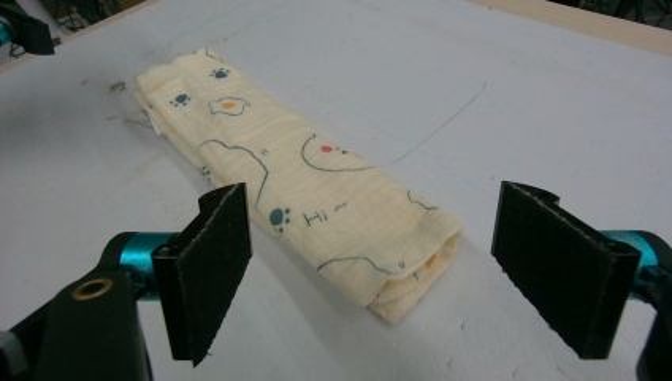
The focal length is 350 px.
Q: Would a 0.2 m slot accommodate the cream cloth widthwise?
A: Yes
